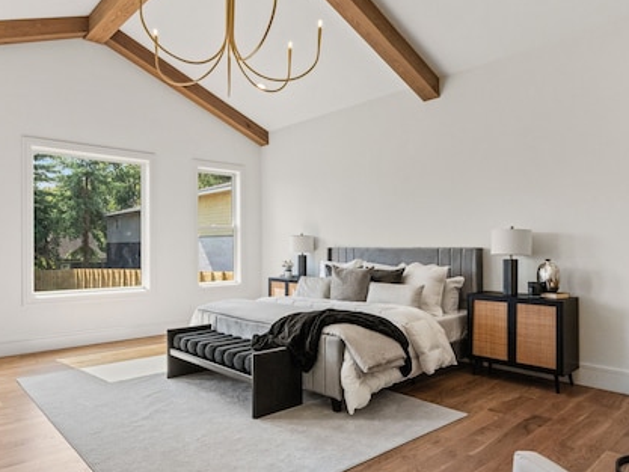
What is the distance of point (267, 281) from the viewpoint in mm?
7556

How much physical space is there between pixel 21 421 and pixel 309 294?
3055mm

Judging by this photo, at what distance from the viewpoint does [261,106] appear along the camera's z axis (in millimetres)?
6895

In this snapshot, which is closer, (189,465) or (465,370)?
(189,465)

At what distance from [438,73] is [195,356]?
12.7 feet

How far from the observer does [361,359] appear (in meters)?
3.39

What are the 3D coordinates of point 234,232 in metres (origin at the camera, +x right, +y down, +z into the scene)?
(-1.24, -0.04, 7.46)

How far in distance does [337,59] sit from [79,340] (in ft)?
14.4

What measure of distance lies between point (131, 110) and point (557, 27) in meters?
4.69

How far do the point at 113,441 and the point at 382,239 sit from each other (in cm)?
394

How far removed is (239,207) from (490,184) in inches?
147

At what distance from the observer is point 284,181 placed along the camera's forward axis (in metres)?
7.31

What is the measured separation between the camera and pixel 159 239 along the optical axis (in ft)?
21.0

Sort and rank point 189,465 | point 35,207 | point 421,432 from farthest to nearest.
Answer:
point 35,207, point 421,432, point 189,465

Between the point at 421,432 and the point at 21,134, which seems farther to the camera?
the point at 21,134

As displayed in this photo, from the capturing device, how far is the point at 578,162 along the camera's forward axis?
455 centimetres

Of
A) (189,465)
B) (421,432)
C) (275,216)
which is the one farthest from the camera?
(275,216)

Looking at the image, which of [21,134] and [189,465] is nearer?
[189,465]

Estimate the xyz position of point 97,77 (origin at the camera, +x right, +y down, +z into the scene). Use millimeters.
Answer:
(-2624, -1901, 5823)

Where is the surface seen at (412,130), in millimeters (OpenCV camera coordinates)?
(1081, -1175, 5740)

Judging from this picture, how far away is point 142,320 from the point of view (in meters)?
6.21

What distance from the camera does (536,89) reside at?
481 centimetres

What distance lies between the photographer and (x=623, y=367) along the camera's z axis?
4.28 m
